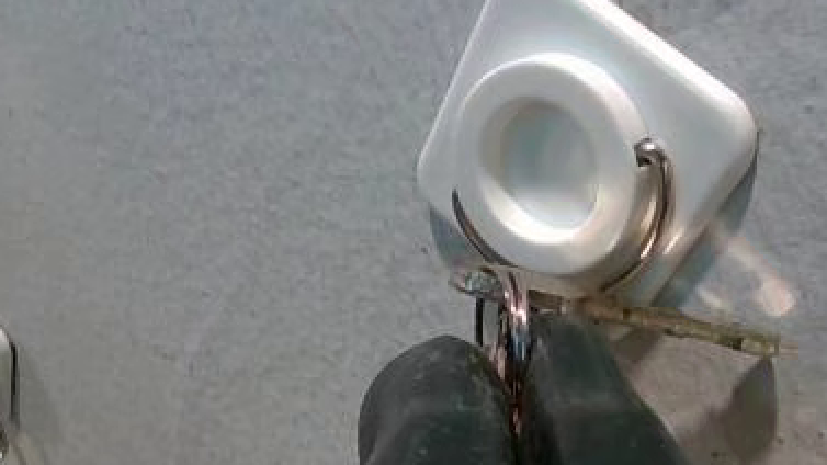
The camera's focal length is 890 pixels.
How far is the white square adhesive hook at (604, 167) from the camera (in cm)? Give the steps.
Real span ≈ 4.3 cm
Endpoints: (458, 66), (701, 234)
Apparent span = √((701 - 458)² + (234 - 66)²) = 295 px
Distance = focal length · real span / apparent span = 890 · 4.3 / 295 = 13.0 cm
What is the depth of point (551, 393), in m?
0.09
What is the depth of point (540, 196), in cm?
12.6
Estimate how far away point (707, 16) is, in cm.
10.8
